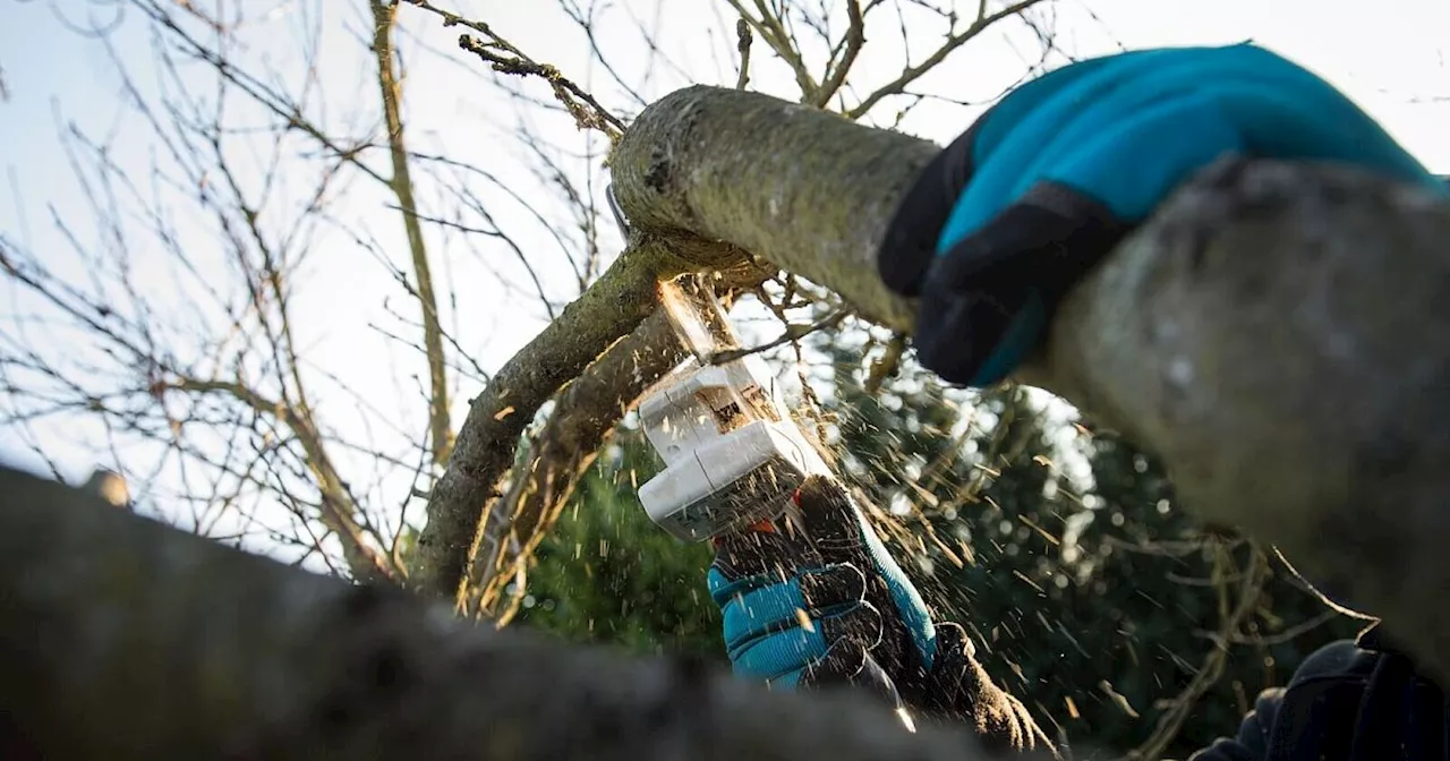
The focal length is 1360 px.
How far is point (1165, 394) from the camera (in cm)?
40.8
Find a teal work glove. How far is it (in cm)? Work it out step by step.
Location: (852, 622)
Opposite edges: (724, 538), (1057, 755)
Size in the image = √((1057 - 724)² + (755 - 538)²) = 397 px
True size ≈ 25.4 cm
Depth = focal length · true size / size in the image = 1360 · 25.4 / 397 = 87.0 cm
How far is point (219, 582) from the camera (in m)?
0.345
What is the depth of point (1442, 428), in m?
0.381
